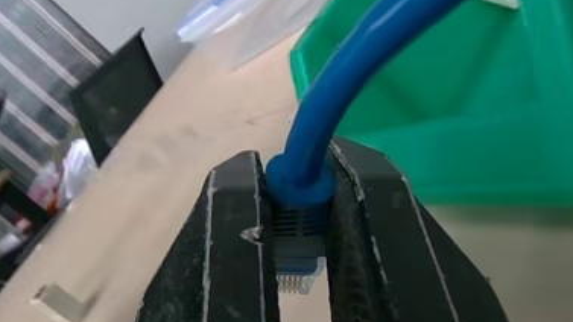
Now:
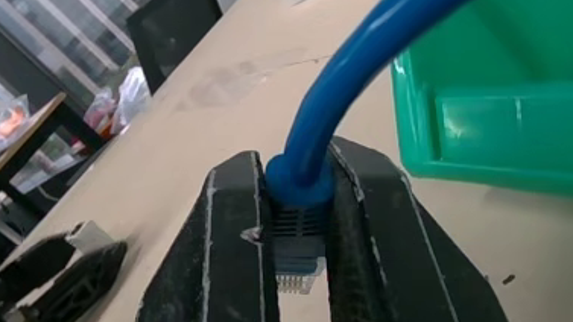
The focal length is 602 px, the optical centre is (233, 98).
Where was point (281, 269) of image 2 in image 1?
on the gripper
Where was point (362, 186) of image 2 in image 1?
on the gripper
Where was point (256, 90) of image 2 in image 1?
[199, 151]
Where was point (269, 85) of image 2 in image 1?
[211, 146]
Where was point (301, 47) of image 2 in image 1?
[237, 110]
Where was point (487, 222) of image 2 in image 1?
hidden
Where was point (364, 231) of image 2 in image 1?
on the gripper
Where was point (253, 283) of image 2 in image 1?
on the gripper
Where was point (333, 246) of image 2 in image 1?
on the gripper
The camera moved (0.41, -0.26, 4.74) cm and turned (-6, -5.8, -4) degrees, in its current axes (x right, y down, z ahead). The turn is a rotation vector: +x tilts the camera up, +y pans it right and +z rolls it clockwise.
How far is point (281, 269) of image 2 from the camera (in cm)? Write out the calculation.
In image 1: it moves with the camera, so can't triangulate
Estimated depth: about 9.1 cm
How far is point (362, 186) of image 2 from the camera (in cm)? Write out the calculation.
In image 1: it moves with the camera, so can't triangulate
Estimated depth: about 7.7 cm
